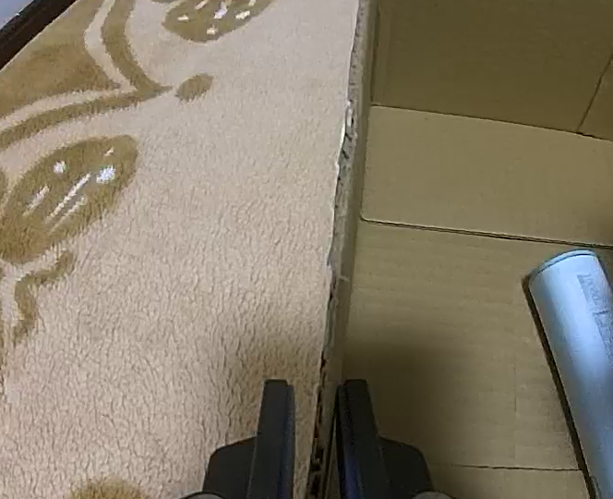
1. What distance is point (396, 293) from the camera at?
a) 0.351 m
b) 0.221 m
b
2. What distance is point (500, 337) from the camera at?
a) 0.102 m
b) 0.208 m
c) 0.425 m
b
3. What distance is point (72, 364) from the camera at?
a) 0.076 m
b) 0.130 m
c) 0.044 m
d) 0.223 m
d
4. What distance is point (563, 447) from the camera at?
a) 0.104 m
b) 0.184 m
b
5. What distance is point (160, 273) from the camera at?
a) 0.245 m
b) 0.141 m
a
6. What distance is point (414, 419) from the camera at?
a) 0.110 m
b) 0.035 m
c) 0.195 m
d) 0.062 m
c
